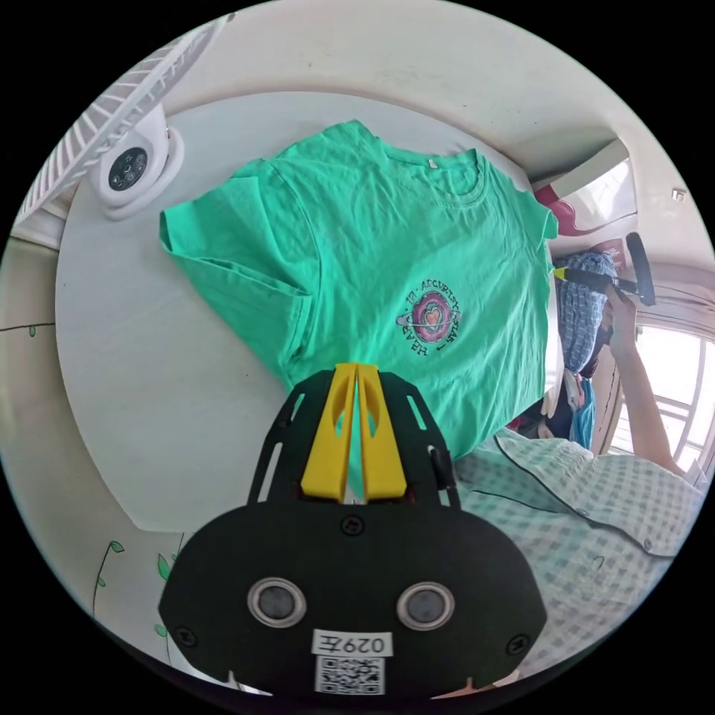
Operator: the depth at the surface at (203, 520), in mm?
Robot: approx. 174 mm
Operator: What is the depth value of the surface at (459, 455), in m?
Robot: approx. 0.296 m
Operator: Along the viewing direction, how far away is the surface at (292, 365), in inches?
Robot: approx. 7.1 in
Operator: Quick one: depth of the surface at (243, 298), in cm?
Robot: approx. 15.7 cm
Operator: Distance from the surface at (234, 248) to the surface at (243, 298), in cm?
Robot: approx. 4.9 cm
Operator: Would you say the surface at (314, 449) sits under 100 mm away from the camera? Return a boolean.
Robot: true
